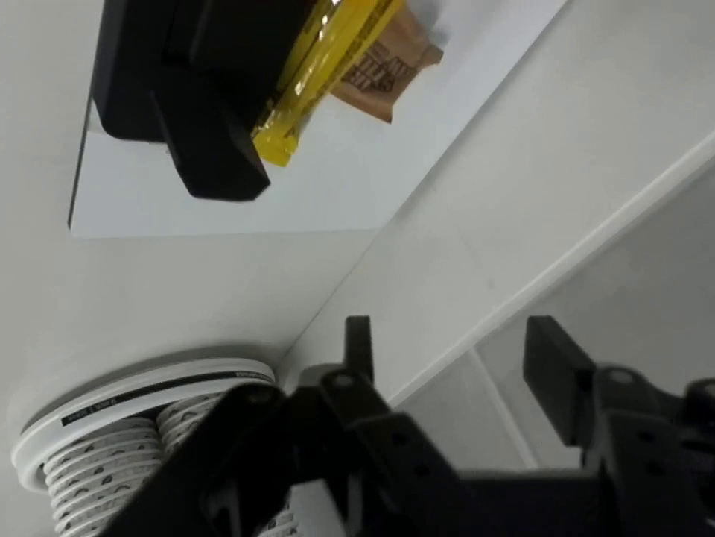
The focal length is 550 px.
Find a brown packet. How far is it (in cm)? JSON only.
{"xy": [402, 53], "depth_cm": 22.6}
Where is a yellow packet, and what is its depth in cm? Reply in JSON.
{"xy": [346, 23], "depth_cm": 20.1}
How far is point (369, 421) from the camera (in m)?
0.100
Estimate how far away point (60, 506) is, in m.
0.397
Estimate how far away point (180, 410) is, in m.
0.429
